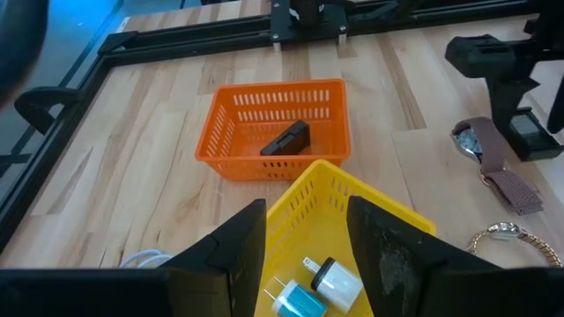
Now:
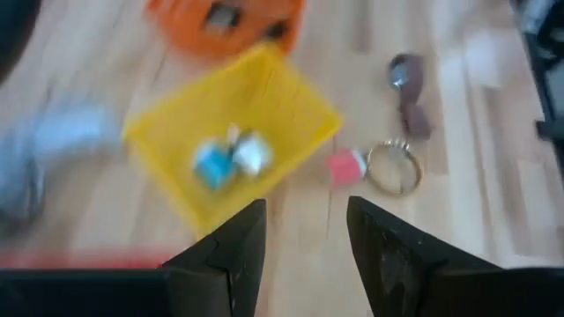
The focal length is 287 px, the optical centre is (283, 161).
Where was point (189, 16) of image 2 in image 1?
[236, 142]
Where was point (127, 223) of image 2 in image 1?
out of view
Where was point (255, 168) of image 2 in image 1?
[347, 301]
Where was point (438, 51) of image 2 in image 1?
hidden
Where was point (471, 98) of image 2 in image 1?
out of view
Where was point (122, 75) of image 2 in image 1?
[185, 217]
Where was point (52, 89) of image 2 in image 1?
[125, 248]
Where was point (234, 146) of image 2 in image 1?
[317, 278]
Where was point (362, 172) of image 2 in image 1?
hidden
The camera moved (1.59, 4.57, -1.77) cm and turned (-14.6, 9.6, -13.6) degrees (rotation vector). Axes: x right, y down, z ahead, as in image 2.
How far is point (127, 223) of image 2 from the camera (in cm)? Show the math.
Match in image 1: out of view, so can't triangulate
Depth by eye ≈ 25.2 cm
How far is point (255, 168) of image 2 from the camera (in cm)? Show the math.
Match in image 1: (347, 301)
Lens distortion: small
Corrected for the turn = (347, 301) rotated by (14.6, -9.6, 13.6) degrees = (272, 222)
Shift in y = 222 − 168 = 54 px
Pixels from centre = 222 − 161 = 61 px
Depth = (focal length × move down − pixels from centre × move ahead) / shift = (287 × 4.57 − 61 × (-1.77)) / 54 = (1311.59 − (-107.97)) / 54 = 1419.56 / 54 = 26.3 cm
